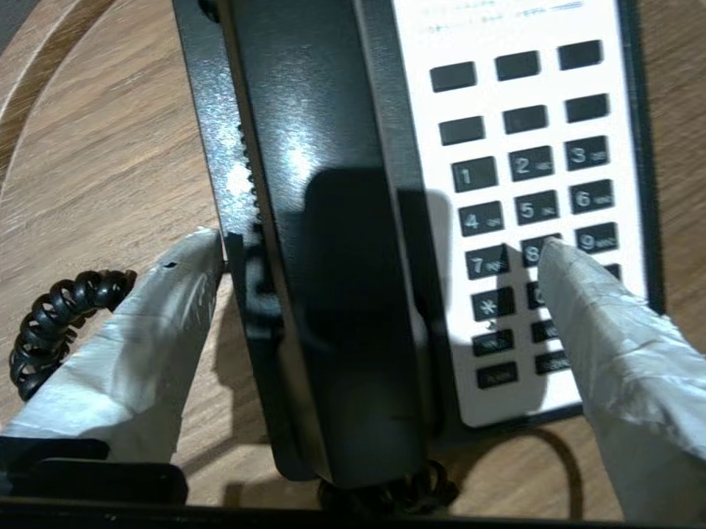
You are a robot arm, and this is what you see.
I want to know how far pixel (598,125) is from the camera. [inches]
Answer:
Around 6.4 in
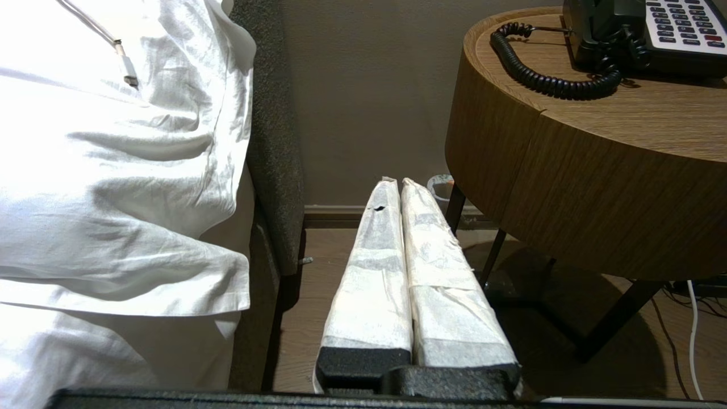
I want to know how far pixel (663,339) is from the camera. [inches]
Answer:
Around 31.6 in
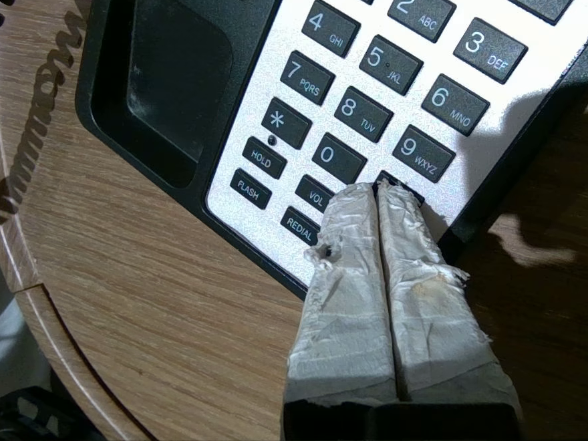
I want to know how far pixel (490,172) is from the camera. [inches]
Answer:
Around 4.1 in
